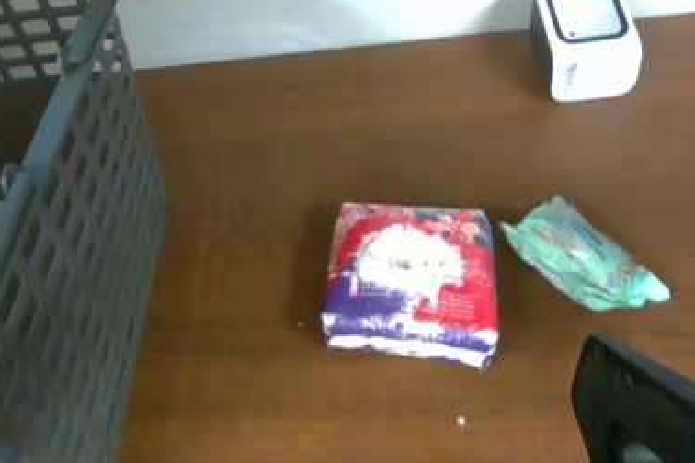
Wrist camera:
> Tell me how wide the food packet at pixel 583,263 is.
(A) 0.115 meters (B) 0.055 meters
B
